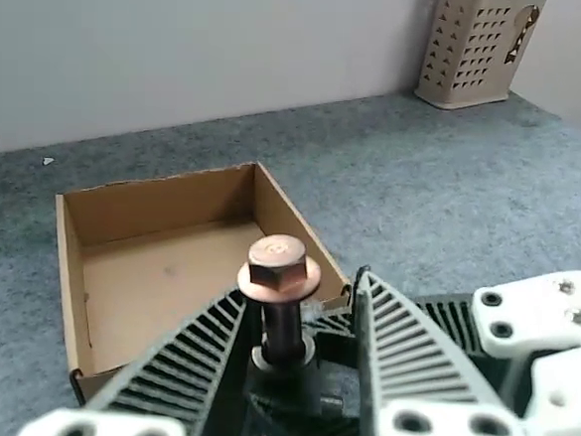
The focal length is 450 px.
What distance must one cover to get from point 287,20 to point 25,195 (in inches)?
12.97

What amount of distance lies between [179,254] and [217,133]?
208mm

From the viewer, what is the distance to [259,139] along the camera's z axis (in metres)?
0.510

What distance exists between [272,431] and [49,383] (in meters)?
0.194

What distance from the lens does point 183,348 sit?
97 mm

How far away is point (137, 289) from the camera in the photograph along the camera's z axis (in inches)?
12.39

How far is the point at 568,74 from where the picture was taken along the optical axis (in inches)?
34.33

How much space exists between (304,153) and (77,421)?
1.437 feet

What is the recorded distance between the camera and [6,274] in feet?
1.037

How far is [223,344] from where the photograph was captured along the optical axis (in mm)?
101

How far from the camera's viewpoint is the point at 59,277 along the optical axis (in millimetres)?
319

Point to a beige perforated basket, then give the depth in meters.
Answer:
(477, 40), 0.586 meters

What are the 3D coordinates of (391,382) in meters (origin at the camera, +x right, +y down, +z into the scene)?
(0.019, 0.031, 0.085)

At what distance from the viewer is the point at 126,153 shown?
457 mm

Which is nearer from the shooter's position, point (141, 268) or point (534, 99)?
point (141, 268)

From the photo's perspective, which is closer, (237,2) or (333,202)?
(333,202)

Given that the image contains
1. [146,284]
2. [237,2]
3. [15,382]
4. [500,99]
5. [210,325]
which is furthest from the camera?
[500,99]

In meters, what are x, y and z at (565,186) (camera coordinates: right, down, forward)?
(0.306, -0.035, 0.501)
